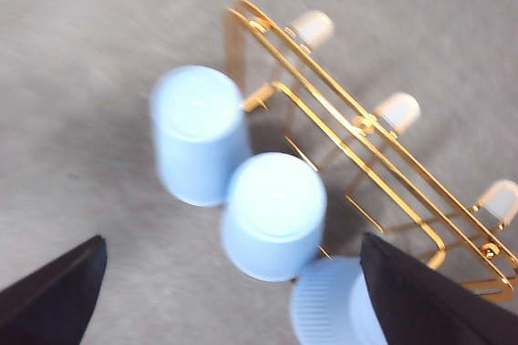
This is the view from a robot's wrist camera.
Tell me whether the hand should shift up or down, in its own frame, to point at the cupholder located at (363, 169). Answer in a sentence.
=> It's down in the gripper's frame.
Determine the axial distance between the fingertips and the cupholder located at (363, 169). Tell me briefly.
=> Still 26.6 cm.
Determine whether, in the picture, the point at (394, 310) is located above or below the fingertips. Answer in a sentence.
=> The point at (394, 310) appears below the fingertips in the picture.
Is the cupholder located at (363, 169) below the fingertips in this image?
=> No.
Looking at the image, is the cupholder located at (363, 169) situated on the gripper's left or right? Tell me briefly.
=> Right, judging by the image.
